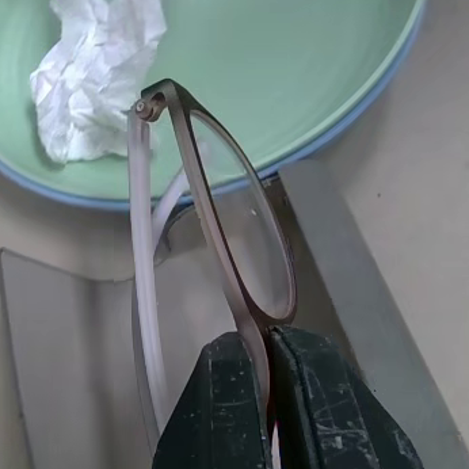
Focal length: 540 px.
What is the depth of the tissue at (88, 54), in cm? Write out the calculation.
Actual span ≈ 4.2 cm
Endpoints: (56, 46), (148, 70)
Span in the image = √((148 - 56)² + (70 - 46)²) = 95 px
Distance = focal length · actual span / span in the image = 540 · 4.2 / 95 = 23.9 cm
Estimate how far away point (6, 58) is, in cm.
24.1
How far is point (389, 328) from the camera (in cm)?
14.8
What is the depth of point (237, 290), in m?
0.10
